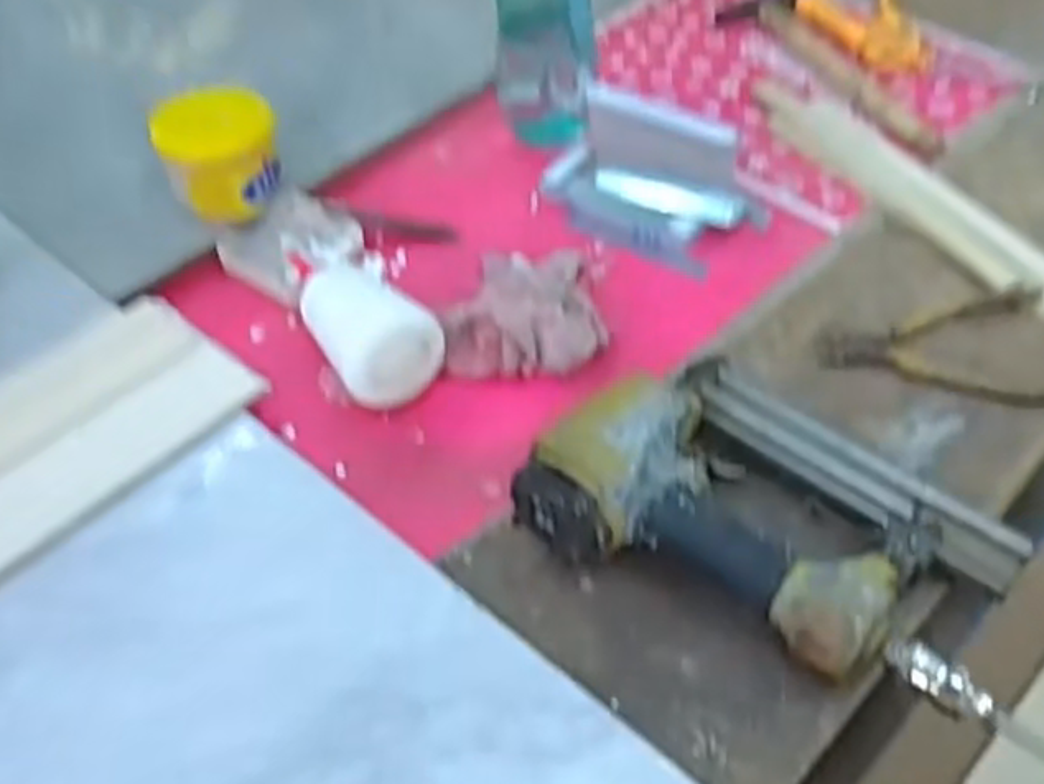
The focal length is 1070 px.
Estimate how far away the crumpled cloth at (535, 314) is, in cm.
69.5
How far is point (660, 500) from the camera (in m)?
0.53
